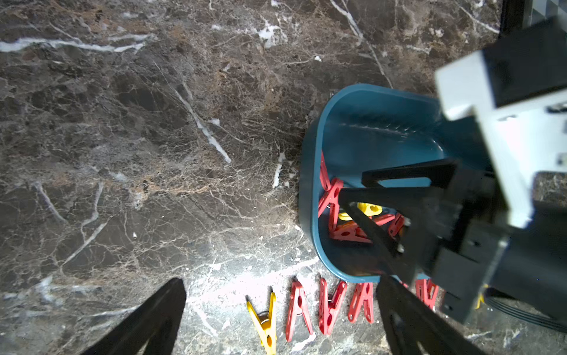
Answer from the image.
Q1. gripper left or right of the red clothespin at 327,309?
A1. left

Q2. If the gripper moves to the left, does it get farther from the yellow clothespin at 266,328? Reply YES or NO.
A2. NO

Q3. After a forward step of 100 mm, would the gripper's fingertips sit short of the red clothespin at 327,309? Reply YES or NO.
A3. NO

